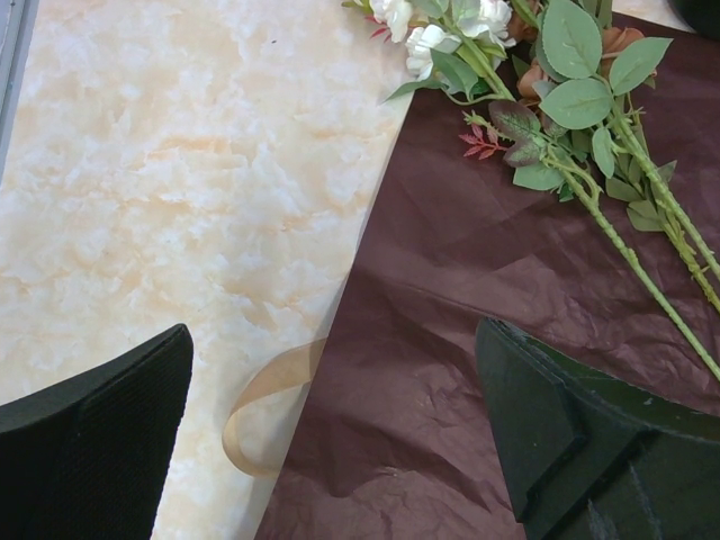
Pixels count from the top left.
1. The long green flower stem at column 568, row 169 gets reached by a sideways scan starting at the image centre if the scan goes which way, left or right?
right
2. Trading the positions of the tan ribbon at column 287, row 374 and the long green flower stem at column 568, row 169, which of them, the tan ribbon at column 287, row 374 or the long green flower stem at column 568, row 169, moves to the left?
the long green flower stem
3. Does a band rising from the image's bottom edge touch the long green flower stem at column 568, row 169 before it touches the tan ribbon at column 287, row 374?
no
